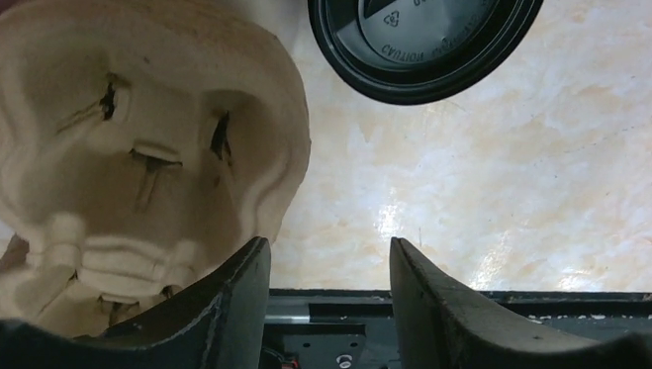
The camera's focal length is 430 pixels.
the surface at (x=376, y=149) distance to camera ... 24.8 cm.
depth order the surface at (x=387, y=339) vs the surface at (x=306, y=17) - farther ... The surface at (x=387, y=339).
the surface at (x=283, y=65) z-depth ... 14.3 cm.
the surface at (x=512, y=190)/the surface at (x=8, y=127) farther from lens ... The surface at (x=512, y=190).
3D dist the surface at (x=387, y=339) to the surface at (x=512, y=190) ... 17.6 cm.
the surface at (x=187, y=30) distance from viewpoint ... 12.2 cm.
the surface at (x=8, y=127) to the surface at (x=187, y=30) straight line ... 6.4 cm.
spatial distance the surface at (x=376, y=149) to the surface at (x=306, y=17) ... 8.6 cm.
